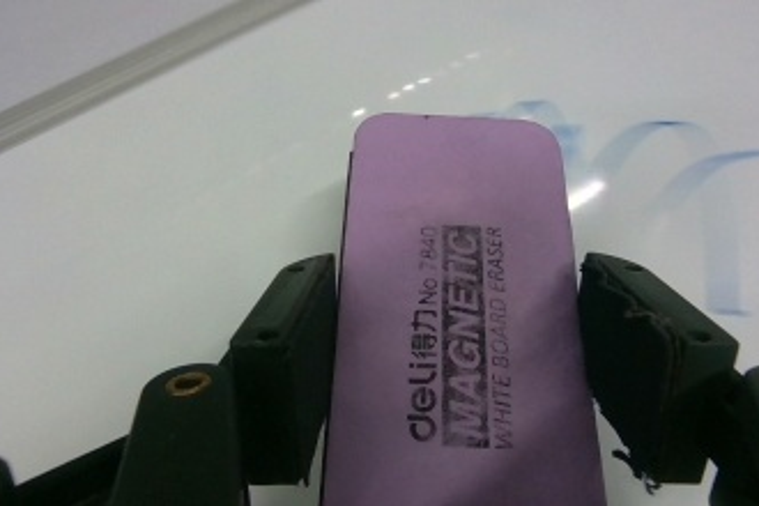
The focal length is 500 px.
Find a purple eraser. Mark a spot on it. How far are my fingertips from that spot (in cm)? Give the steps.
Where the fingertips would meet: at (454, 309), depth: about 11.4 cm
Purple eraser: at (463, 463), depth: about 7.9 cm
Ahead = object depth - fingertip depth = 7.9 - 11.4 = -3.5 cm
Right of the fingertips: about -0.1 cm
Down from the fingertips: about 2.2 cm
Total distance = sqrt(ahead^2 + right^2 + down^2) = sqrt((-3.5)^2 + (-0.1)^2 + 2.2^2) = 4.1 cm
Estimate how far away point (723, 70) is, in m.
0.163
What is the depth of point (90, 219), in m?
0.157
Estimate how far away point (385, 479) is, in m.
0.077
